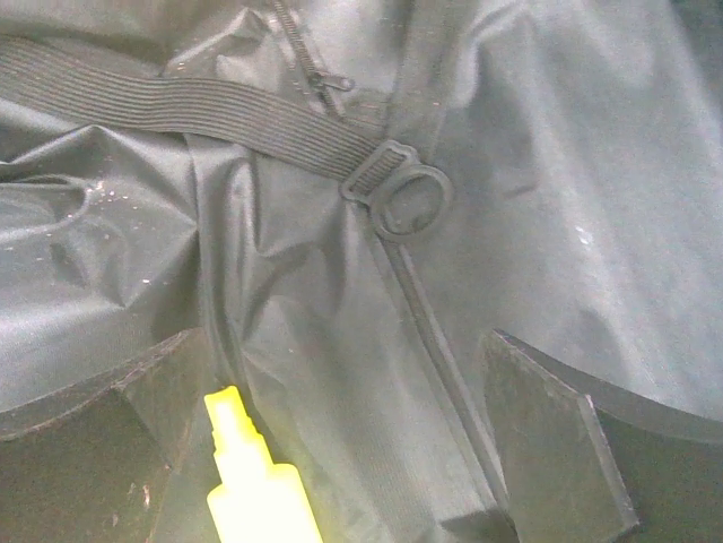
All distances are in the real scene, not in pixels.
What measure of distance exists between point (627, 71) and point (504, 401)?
0.146 meters

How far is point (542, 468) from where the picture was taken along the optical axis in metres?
0.101

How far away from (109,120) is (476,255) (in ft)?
0.494

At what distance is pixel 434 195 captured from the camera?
0.204m

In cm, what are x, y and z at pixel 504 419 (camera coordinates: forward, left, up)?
(12.5, -3.6, -3.8)

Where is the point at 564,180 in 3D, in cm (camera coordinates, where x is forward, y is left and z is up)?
(19.4, -7.9, 3.6)

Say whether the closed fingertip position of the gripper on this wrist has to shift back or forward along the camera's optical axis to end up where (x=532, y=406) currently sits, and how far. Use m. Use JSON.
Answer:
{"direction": "back", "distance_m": 0.043}

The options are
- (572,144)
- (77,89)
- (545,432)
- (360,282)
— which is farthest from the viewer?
(360,282)

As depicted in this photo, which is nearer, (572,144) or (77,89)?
(77,89)

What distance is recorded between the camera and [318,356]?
212mm

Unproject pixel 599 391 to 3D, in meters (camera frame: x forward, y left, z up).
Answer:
(0.092, -0.044, -0.023)

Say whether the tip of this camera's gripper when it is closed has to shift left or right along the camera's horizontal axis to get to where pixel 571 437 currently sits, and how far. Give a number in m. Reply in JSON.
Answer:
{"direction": "right", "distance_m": 0.044}

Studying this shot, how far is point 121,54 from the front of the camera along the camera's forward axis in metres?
0.176

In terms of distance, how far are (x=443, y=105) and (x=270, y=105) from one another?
0.224 ft

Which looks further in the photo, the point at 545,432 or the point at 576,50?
the point at 576,50

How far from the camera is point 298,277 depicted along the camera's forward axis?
20.8 centimetres

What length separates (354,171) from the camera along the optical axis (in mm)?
206

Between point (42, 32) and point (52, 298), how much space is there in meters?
0.095

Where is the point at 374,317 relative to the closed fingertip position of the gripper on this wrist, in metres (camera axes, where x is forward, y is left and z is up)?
(0.067, -0.012, 0.000)

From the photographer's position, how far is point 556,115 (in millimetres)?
191

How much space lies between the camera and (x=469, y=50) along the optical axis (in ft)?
0.611

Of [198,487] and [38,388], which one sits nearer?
[38,388]

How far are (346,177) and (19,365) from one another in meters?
0.148

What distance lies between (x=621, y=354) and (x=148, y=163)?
200 mm

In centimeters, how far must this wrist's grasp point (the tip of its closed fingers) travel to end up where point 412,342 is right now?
7.2

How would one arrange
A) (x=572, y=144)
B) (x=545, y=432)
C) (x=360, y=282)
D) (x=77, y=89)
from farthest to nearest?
(x=360, y=282), (x=572, y=144), (x=77, y=89), (x=545, y=432)

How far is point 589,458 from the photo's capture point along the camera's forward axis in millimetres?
82
